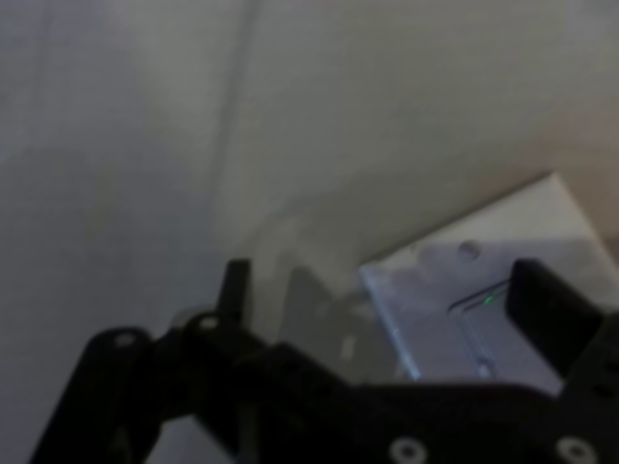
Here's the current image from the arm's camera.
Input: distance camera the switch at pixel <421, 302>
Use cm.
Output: 17.7
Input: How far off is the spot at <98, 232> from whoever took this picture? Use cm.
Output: 23.5
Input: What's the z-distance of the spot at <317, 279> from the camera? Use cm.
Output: 20.1
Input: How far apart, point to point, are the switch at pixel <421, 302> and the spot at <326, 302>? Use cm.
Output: 4.0
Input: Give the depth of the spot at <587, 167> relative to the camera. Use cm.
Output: 17.7
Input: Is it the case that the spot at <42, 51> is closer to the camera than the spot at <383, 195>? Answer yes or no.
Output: no
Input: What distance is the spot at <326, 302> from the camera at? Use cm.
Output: 19.9
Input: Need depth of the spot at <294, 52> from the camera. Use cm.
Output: 21.9
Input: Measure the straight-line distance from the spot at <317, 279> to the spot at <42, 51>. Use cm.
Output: 20.2
